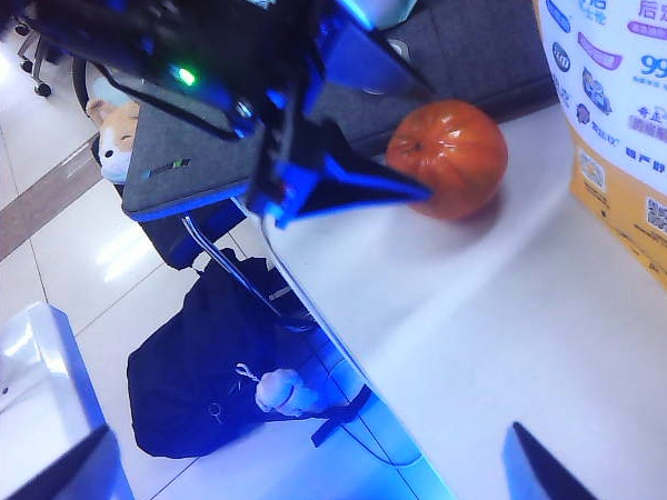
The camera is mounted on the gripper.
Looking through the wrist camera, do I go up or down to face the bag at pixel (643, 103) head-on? Up.
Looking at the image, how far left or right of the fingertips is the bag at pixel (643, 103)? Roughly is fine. Right 10 centimetres.
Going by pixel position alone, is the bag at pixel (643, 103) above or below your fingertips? Above.
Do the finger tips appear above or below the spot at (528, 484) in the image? Above.
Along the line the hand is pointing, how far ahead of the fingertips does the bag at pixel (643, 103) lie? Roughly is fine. 11 centimetres.
